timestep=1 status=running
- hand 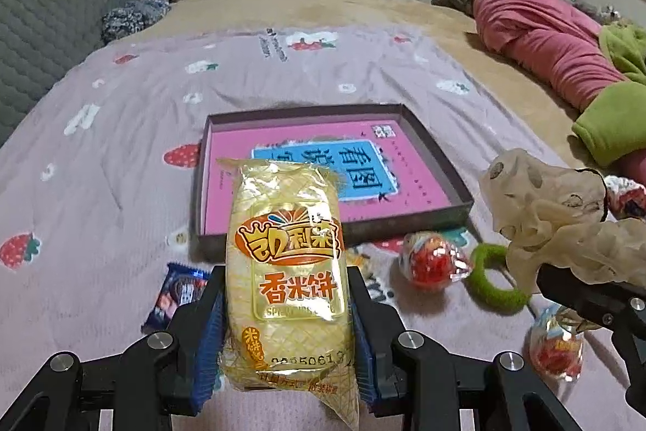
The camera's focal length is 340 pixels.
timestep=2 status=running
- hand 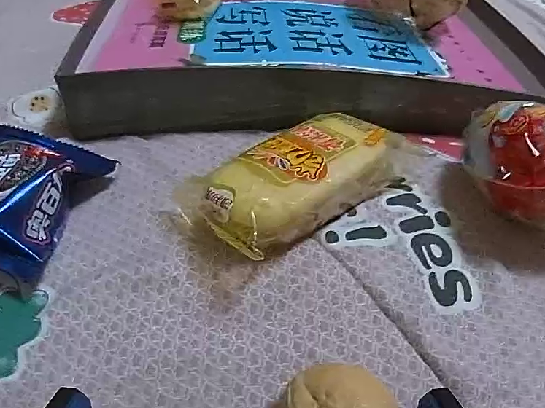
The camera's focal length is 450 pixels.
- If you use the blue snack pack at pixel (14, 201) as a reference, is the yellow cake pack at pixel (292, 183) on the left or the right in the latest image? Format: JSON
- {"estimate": "right"}
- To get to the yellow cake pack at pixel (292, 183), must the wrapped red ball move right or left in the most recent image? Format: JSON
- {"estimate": "left"}
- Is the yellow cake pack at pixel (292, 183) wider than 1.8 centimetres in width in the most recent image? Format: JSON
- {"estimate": true}
